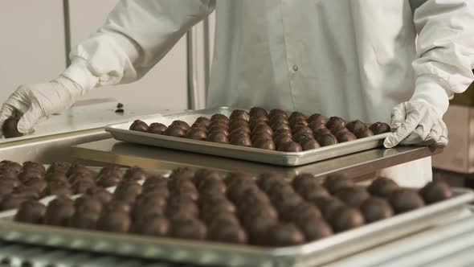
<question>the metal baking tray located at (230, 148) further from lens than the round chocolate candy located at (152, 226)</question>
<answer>yes</answer>
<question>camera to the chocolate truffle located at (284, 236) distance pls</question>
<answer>Depth: 1.25m.</answer>
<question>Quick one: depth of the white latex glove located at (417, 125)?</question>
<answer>Looks like 1.94m.</answer>
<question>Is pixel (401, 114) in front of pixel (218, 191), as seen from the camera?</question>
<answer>no</answer>
